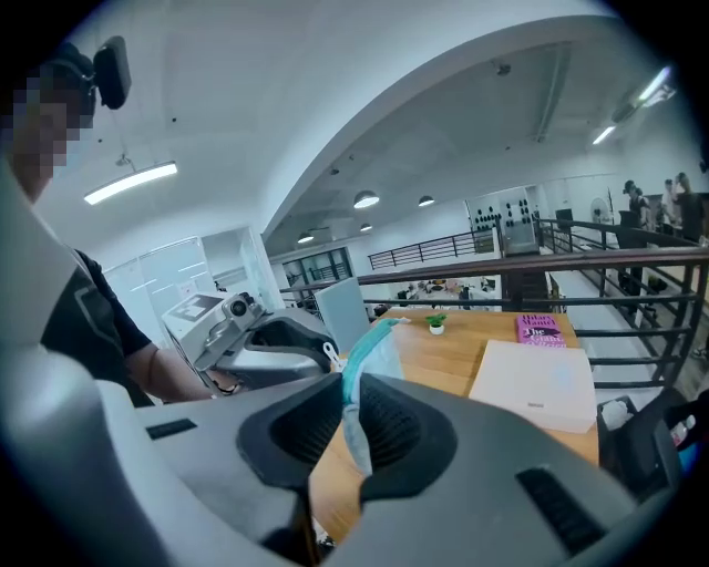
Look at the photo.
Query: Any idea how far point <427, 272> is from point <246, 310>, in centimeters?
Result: Roughly 103.3 centimeters in a straight line.
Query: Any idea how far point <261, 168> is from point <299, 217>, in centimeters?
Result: Roughly 359.4 centimeters in a straight line.
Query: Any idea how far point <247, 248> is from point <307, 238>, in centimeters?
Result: Roughly 215.8 centimeters in a straight line.
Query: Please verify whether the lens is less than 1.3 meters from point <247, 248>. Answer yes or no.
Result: No.
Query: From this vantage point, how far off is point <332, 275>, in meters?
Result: Point <332, 275> sits about 7.232 meters away.
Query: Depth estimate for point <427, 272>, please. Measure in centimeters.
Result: The depth is 101.1 centimeters.
